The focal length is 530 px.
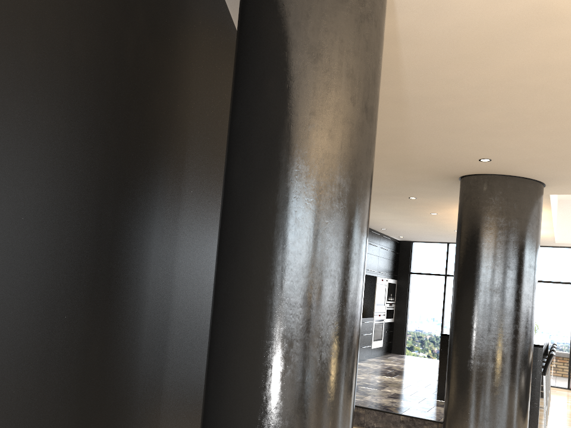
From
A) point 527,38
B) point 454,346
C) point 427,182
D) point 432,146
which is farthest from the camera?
point 427,182

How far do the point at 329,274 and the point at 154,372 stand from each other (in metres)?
0.68

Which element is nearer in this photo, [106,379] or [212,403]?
[106,379]

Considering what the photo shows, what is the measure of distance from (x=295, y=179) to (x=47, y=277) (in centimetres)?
86

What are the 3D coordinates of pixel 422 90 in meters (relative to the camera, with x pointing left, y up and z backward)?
(-0.82, 0.73, -3.22)

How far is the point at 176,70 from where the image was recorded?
1.81 metres

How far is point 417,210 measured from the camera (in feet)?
24.7

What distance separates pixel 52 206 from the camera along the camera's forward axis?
1.09 m

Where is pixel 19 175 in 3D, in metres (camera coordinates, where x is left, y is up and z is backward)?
(0.49, 0.07, -0.97)

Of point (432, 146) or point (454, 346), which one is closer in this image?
point (432, 146)

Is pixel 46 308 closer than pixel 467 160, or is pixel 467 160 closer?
pixel 46 308

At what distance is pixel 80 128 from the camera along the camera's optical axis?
1.19 meters

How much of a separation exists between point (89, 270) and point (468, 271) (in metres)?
4.38

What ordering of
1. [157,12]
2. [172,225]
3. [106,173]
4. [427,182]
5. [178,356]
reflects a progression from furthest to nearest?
1. [427,182]
2. [178,356]
3. [172,225]
4. [157,12]
5. [106,173]

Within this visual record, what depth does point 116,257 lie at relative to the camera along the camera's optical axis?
1.40 m

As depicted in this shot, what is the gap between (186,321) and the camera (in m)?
2.09

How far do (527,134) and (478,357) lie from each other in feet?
7.08

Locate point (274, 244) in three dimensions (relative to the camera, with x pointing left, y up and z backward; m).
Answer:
(0.04, -0.10, -1.69)

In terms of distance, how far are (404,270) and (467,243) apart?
260 inches

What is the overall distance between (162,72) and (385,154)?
129 inches

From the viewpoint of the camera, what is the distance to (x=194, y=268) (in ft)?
7.08

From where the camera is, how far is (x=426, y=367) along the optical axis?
9.50 meters

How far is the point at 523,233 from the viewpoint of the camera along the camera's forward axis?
16.5ft
